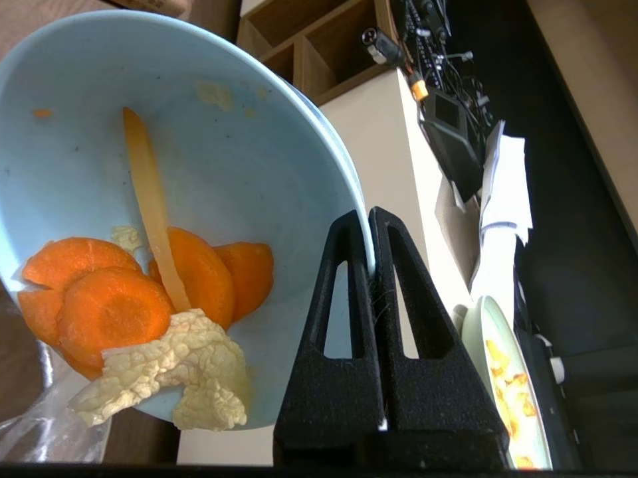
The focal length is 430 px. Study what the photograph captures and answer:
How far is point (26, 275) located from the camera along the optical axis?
138 mm

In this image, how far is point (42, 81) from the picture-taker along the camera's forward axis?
0.124 m

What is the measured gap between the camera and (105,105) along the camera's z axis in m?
0.142

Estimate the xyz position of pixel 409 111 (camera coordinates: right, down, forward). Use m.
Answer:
(0.102, -0.144, 0.482)

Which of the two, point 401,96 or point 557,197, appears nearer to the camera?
point 401,96

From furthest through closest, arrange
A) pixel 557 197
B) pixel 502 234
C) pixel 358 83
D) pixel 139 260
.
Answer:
pixel 557 197 > pixel 358 83 > pixel 502 234 > pixel 139 260

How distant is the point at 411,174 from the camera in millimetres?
436

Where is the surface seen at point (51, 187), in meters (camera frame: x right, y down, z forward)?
(-0.090, -0.017, 0.146)

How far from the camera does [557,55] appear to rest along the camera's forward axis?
83.9 centimetres

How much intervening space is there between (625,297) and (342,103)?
51.6cm

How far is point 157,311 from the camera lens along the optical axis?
13.8 centimetres

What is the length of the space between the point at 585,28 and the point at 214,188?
3.121ft

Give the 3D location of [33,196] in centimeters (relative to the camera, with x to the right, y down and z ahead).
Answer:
(-9.4, -1.4, 14.2)

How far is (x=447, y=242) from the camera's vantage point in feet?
1.500

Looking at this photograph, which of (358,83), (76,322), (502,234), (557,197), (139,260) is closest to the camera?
(76,322)

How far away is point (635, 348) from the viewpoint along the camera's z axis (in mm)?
599

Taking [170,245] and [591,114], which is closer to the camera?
[170,245]

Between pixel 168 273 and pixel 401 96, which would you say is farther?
pixel 401 96

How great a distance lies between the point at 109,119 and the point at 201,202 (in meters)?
0.042

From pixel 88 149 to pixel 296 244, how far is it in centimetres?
8.0

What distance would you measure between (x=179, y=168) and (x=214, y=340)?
66 millimetres

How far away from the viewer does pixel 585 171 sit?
730 mm

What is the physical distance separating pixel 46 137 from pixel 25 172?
1.3 cm
